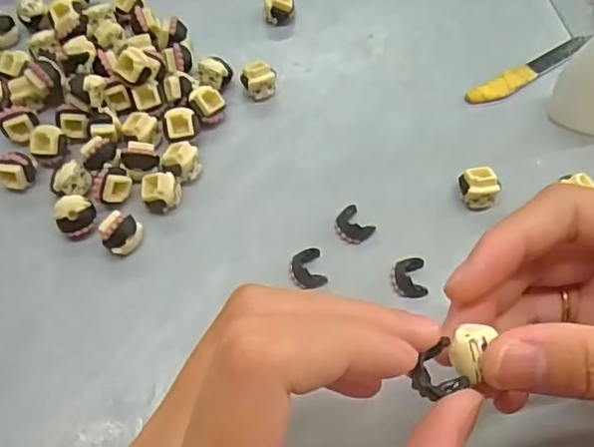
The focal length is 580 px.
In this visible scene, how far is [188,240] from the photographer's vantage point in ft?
0.80

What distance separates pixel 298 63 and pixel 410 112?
6.1 cm

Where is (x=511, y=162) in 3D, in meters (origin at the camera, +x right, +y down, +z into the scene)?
(0.096, -0.028, 0.260)

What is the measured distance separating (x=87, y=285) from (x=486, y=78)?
207 millimetres

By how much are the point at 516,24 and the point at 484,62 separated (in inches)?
1.26

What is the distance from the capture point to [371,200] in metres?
0.25

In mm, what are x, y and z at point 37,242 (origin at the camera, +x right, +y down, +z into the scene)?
(-109, 8, 244)

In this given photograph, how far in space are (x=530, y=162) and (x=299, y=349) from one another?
189mm

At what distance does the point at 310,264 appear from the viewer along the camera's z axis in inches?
9.35

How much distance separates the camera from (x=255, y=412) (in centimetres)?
10.8

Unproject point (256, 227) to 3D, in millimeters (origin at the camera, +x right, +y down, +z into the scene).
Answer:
(-17, 2, 245)

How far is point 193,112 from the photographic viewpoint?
10.28 inches

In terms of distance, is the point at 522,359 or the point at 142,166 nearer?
the point at 522,359

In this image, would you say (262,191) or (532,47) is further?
(532,47)

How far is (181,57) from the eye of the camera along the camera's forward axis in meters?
0.27

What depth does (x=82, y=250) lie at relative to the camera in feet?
0.79

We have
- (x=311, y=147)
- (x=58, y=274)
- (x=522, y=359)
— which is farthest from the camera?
(x=311, y=147)

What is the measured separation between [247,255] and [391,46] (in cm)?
13.5

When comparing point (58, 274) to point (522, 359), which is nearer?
point (522, 359)

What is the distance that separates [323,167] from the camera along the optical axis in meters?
0.26

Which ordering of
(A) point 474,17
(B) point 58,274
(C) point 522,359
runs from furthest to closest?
(A) point 474,17, (B) point 58,274, (C) point 522,359

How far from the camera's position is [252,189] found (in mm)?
253

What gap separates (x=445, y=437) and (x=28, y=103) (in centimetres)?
23.1
